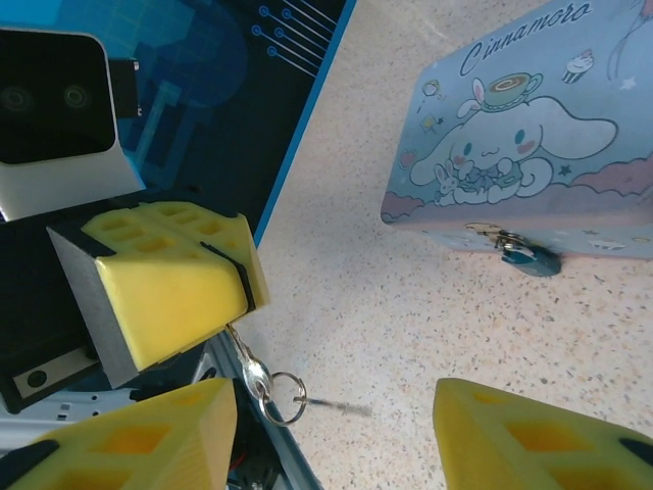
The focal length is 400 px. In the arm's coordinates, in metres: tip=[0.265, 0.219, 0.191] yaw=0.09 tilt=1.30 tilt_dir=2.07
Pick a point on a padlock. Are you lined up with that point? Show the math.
Padlock: pixel (534, 258)
Where the gripper would land if it went straight down: right of the image
Error right in the image ≈ -0.010 m
Error up in the image ≈ 0.106 m
Image right, in the arm's axes = (cos(yaw), sin(yaw)) = (cos(0.09), sin(0.09)) = (0.996, 0.090)
Image up, in the arm's axes = (-sin(yaw), cos(yaw)) = (-0.090, 0.996)
Move = error right * image right + error up * image up = -0.010 * (0.996, 0.090) + 0.106 * (-0.090, 0.996) = (-0.019, 0.105) m
Target = tip + move = (0.265, 0.219) + (-0.019, 0.105) = (0.246, 0.324) m
Distance to move = sqrt((-0.019)^2 + 0.105^2) = 0.107 m
Lined up (within 0.02 m)? 0.107 >= 0.02, so no
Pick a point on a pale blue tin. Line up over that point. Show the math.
Pale blue tin: pixel (510, 134)
Where the gripper would land if it went straight down: right of the image
Error right in the image ≈ 0.022 m (as if seen from straight overhead; perspective puts the point's pixel left of the landing spot)
Error up in the image ≈ 0.149 m
Image right, in the arm's axes = (cos(yaw), sin(yaw)) = (cos(0.09), sin(0.09)) = (0.996, 0.090)
Image up, in the arm's axes = (-sin(yaw), cos(yaw)) = (-0.090, 0.996)
Move = error right * image right + error up * image up = 0.022 * (0.996, 0.090) + 0.149 * (-0.090, 0.996) = (0.009, 0.150) m
Target = tip + move = (0.265, 0.219) + (0.009, 0.150) = (0.274, 0.369) m
Distance to move = sqrt(0.009^2 + 0.150^2) = 0.150 m
Lined up to begin with (within 0.02 m)? 0.150 >= 0.02, so no
